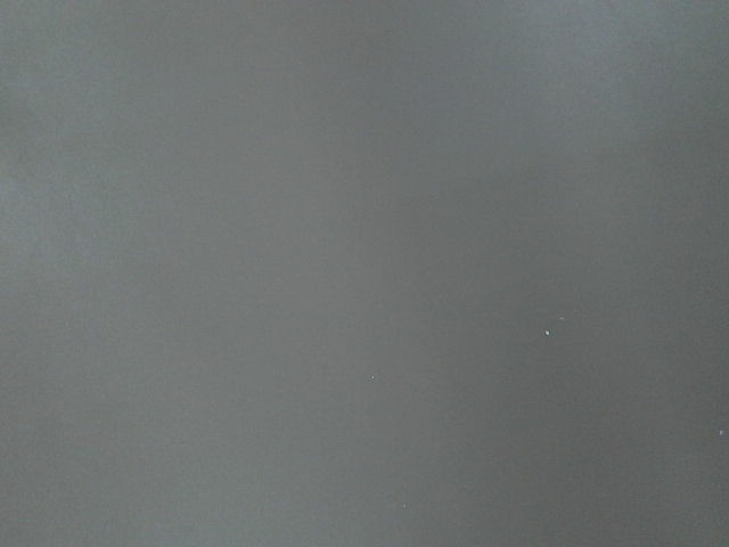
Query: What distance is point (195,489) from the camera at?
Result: Roughly 0.404 m
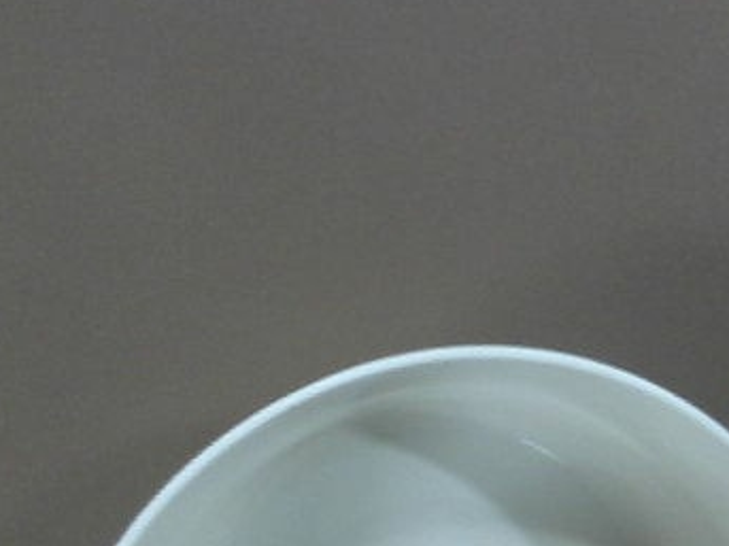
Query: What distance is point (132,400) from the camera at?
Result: Roughly 0.178 m
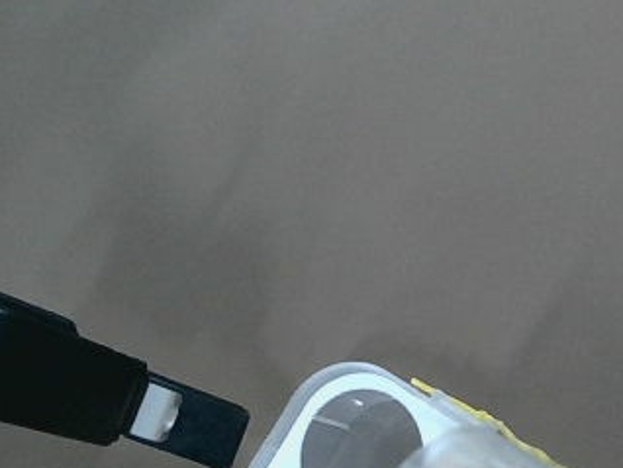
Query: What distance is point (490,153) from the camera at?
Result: Roughly 0.333 m
